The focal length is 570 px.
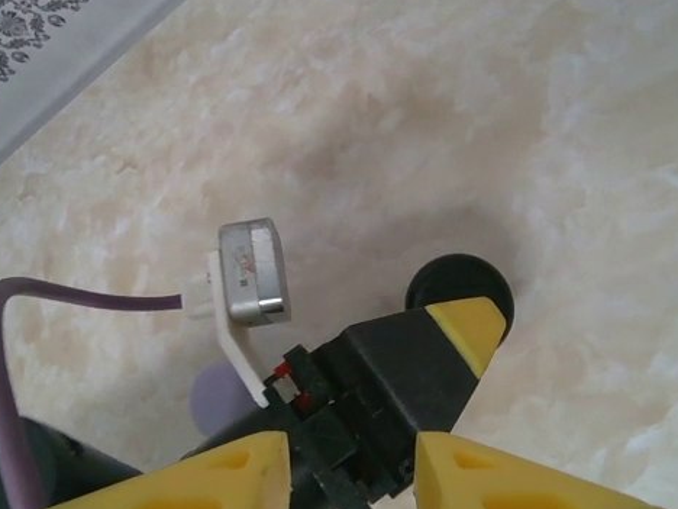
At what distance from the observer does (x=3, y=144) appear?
0.634 meters

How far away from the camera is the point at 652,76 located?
27.0 cm

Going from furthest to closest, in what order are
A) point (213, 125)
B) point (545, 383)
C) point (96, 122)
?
point (96, 122) → point (213, 125) → point (545, 383)

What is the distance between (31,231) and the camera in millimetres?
560

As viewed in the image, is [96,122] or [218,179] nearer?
[218,179]

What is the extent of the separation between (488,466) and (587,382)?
21.4 centimetres

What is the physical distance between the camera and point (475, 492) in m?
0.070

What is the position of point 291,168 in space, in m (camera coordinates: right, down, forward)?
(-0.032, -0.058, 0.387)

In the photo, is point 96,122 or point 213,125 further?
point 96,122

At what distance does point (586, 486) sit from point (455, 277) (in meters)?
0.190

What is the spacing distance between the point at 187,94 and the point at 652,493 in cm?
41.1

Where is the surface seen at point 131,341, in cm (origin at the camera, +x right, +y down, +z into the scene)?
(-16.2, 6.8, 44.8)

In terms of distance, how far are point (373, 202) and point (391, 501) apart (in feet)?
0.555

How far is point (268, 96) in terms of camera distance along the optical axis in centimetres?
41.2

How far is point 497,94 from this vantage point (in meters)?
0.313

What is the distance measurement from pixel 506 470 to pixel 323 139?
0.320 m

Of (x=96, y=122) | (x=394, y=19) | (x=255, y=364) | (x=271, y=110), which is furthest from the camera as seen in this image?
(x=96, y=122)

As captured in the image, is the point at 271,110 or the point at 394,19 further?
the point at 271,110

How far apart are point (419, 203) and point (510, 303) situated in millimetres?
96

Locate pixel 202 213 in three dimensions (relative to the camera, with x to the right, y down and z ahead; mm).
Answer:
(-103, -31, 429)

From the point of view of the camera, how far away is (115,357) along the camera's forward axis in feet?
1.496

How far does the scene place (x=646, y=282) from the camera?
257mm

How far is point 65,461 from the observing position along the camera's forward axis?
6.72 inches
